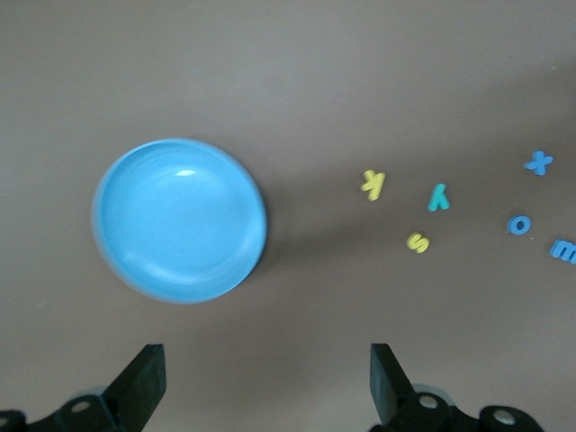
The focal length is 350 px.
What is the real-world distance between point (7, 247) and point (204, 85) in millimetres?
322

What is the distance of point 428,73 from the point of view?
396mm

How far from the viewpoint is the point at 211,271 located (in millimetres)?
437

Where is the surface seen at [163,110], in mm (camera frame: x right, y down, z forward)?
(-146, -126, 399)

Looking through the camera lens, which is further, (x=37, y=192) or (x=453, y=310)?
(x=453, y=310)

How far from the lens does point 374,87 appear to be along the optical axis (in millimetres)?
399

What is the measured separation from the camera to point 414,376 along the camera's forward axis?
1.621 feet

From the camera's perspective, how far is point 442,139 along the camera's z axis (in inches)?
16.36

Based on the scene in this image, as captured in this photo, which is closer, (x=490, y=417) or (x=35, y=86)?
(x=490, y=417)

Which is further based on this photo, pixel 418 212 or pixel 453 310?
pixel 453 310

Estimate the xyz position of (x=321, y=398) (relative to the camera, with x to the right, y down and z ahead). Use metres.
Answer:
(0.045, 0.257, 0.499)

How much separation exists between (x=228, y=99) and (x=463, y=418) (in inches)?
14.78

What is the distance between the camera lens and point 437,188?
42.6 cm

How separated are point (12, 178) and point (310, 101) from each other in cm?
36.7

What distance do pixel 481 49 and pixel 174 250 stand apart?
1.412 ft

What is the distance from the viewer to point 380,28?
38.4 centimetres

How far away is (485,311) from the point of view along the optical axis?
0.47m

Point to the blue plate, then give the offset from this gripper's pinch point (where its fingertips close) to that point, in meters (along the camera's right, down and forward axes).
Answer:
[181, 220], offset (-0.123, -0.061, 0.259)
